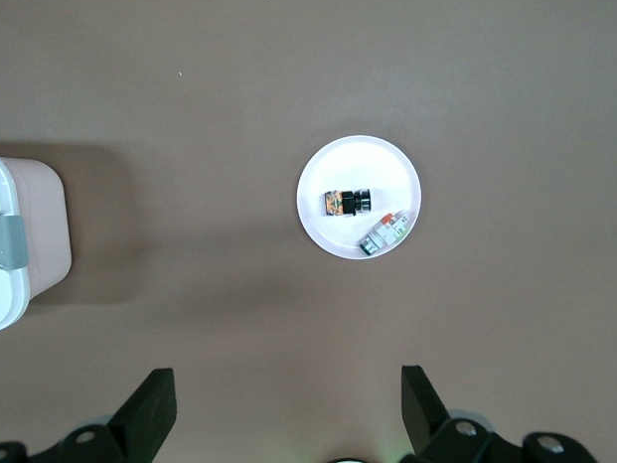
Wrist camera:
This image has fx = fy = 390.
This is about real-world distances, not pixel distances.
the spot at pixel (x=204, y=157) to the spot at pixel (x=506, y=341) dist - 56.7 cm
depth at the spot at pixel (x=204, y=157) - 58.5 cm
estimated 3D distance, the spot at pixel (x=223, y=140) to the spot at pixel (x=79, y=115) - 21.9 cm
the spot at pixel (x=569, y=250) / the spot at pixel (x=200, y=39) distance - 64.5 cm
sensor-to-spot at pixel (x=569, y=250) distance - 59.2 cm
